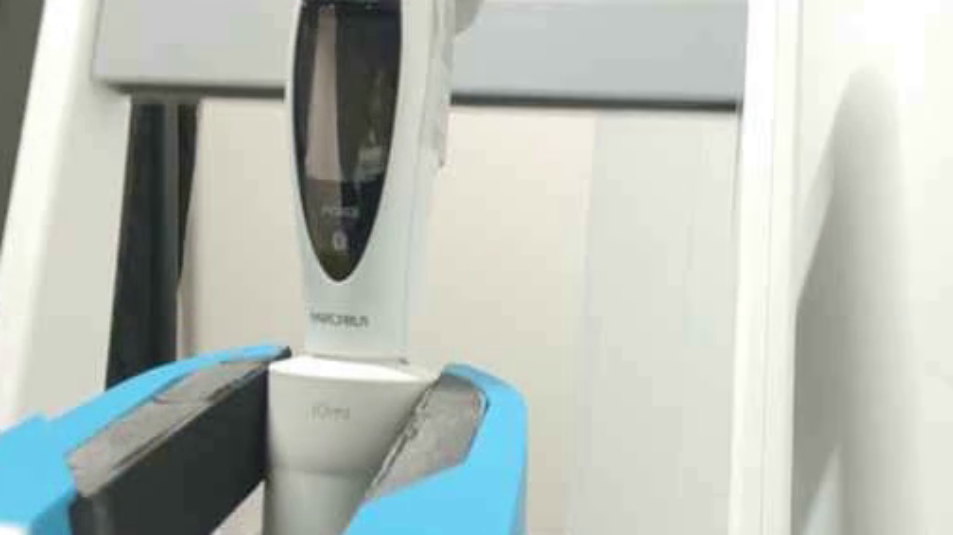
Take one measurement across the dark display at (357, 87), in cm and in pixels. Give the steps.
Actual size ≈ 1.5 cm
Edge pixels: (294, 83), (398, 91)
Size in the image = √((398 − 294)² + (91 − 83)²) = 104 px
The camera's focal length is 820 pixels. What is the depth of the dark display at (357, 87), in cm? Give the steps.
Distance = focal length × actual size / size in the image = 820 × 1.5 / 104 = 11.8 cm
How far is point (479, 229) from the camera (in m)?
1.152
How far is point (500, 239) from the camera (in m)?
1.148
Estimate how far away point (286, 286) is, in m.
1.169
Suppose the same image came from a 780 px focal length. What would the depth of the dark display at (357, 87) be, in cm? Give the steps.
Distance = focal length × actual size / size in the image = 780 × 1.5 / 104 = 11.2 cm
